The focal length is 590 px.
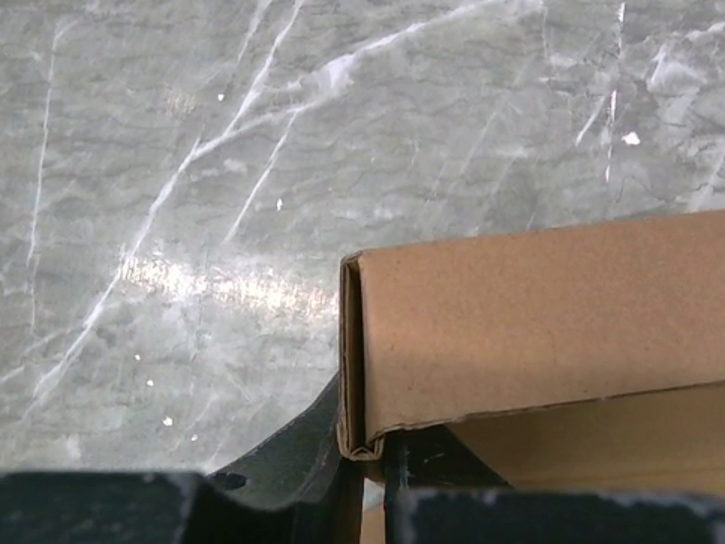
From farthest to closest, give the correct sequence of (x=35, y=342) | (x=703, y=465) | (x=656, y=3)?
(x=656, y=3) > (x=35, y=342) > (x=703, y=465)

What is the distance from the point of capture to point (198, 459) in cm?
21.0

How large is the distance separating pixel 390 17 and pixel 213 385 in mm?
163

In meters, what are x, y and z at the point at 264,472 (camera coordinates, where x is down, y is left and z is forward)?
(0.028, 0.013, 0.080)

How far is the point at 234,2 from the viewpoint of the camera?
248 mm

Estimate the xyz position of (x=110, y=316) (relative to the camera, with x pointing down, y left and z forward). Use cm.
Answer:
(1.7, 9.3, 22.2)

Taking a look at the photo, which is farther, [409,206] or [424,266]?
[409,206]

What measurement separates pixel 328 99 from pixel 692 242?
165 millimetres

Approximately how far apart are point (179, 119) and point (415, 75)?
95 millimetres

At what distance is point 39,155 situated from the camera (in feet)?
0.773

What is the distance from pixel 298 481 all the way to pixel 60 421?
173mm

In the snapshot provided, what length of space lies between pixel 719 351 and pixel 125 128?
22.0cm

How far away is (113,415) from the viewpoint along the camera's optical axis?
0.703 ft

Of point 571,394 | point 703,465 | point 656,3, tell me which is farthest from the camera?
point 656,3

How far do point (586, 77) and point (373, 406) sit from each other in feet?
0.647

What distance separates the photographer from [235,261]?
22.5cm

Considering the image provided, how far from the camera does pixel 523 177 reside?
230mm

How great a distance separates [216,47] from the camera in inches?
9.61

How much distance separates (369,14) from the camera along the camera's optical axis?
246mm

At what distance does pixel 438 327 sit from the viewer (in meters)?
0.100

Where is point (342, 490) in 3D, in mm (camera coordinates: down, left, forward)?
(27, 2, 72)

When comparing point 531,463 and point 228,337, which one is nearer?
point 531,463
